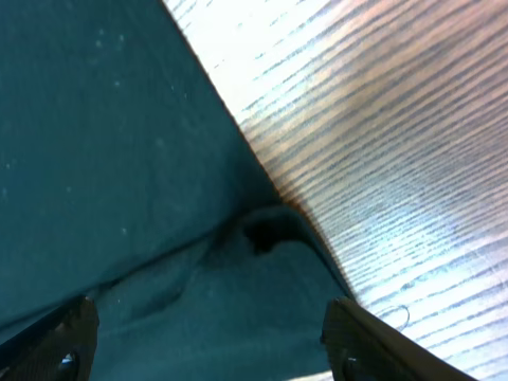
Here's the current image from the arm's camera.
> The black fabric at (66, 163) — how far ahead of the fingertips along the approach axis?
13.0 cm.
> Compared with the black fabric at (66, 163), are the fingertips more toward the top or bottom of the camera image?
Bottom.
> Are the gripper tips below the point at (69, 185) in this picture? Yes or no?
Yes.
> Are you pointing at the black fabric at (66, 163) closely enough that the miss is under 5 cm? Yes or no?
no
